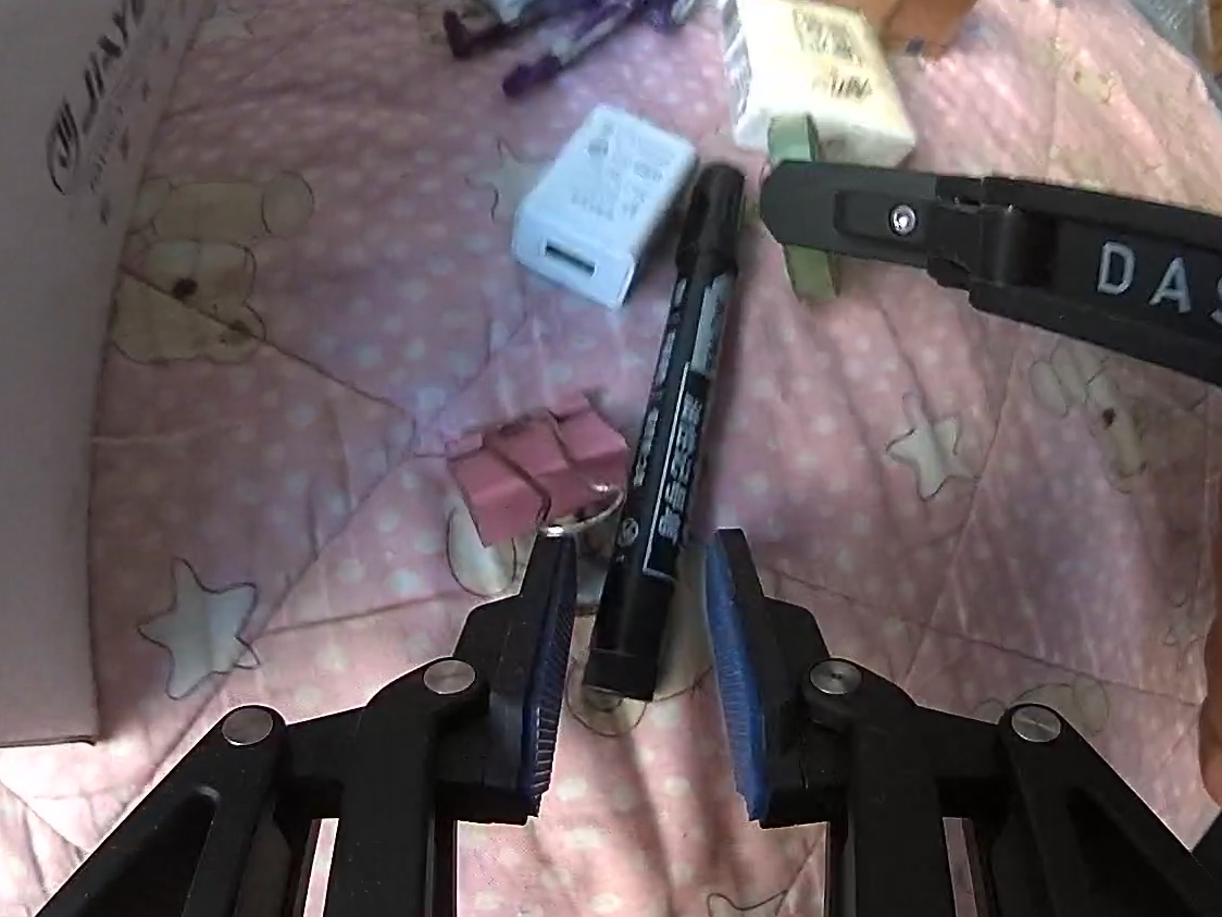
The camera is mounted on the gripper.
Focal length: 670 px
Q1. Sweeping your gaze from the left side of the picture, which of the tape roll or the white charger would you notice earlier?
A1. the white charger

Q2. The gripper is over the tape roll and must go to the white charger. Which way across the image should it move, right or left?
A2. left

